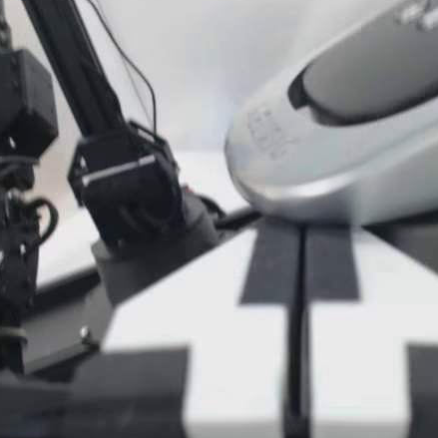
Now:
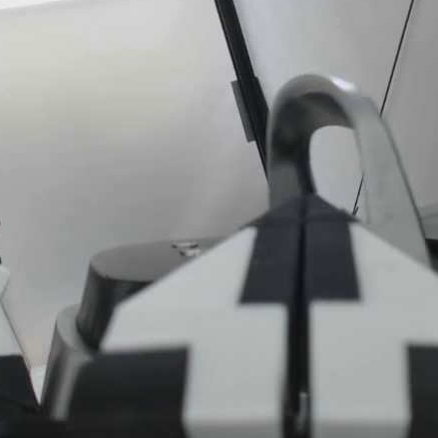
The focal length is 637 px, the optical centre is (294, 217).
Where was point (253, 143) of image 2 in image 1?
out of view
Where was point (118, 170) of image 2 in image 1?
out of view
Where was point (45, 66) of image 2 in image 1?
out of view
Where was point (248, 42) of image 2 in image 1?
out of view
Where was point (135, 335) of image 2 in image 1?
on the gripper
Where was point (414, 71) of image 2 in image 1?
out of view
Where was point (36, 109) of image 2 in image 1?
out of view
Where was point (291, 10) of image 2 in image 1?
out of view
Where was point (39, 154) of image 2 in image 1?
out of view
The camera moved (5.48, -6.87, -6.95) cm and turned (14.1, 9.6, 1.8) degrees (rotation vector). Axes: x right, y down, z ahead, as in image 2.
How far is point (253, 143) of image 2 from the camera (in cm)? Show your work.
Same point in image 1: out of view, so can't triangulate
Depth by eye ~ 84.1 cm
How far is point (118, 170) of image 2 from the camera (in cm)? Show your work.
Same point in image 1: out of view, so can't triangulate
Depth by eye ~ 88.2 cm
